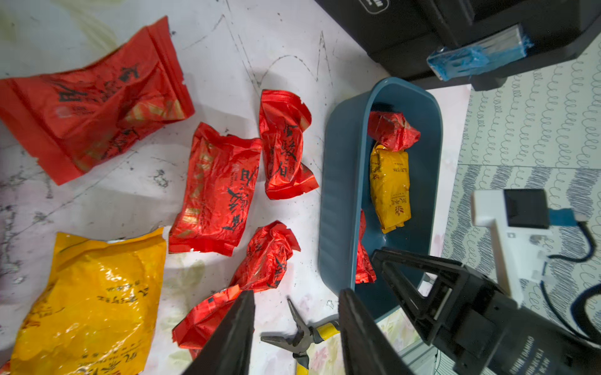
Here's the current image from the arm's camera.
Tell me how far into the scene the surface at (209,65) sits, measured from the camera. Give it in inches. ~6.7 in
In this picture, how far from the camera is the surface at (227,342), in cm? ~6.5 cm
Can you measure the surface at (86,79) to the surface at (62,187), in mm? ~64 mm
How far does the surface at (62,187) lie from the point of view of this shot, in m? ~0.131 m
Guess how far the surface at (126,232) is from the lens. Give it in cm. ~15.2 cm
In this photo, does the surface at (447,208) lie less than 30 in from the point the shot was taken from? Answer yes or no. yes
